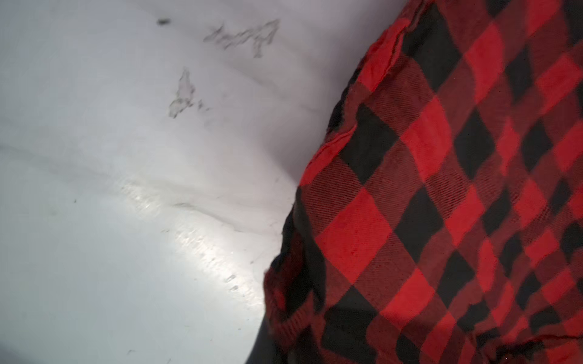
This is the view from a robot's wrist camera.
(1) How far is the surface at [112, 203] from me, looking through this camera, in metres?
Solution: Around 0.13 metres
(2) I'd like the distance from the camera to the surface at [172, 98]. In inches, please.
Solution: Around 5 inches
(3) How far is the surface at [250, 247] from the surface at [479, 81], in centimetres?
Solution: Around 21 centimetres
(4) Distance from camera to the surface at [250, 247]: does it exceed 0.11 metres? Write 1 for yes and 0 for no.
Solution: 1
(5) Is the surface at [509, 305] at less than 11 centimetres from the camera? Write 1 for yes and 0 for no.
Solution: 0
